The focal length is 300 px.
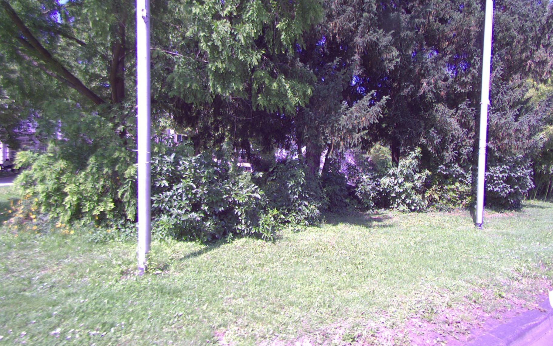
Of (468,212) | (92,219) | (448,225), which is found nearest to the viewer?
(92,219)

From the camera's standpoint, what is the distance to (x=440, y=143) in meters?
9.65

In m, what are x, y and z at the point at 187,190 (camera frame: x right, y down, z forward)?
(-1.46, 0.27, 4.90)

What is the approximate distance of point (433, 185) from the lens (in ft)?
33.3

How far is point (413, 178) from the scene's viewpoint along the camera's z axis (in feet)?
31.8

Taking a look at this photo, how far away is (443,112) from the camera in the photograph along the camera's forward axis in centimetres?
976

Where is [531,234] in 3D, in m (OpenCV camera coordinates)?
(5.38, 1.25, 6.35)

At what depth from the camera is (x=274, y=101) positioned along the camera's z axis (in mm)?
5799

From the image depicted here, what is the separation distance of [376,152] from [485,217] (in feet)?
81.0

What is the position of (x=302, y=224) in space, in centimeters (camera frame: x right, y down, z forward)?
(57, 109, 651)

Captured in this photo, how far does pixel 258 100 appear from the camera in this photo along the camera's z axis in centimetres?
554

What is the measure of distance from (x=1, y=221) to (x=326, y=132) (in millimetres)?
6072

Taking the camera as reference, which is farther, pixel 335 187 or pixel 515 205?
pixel 515 205

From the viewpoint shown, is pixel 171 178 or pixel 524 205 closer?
pixel 171 178

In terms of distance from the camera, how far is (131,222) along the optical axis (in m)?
5.33

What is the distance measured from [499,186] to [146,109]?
416 inches

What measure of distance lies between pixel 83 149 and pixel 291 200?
13.7 feet

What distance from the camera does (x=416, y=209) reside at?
32.0ft

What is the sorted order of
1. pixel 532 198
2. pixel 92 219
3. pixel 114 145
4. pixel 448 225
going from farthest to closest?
pixel 532 198
pixel 448 225
pixel 92 219
pixel 114 145

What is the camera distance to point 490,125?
9122 millimetres

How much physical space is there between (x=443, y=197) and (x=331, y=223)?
4841 mm

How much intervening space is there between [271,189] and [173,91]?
10.3 ft

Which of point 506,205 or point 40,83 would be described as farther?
point 40,83
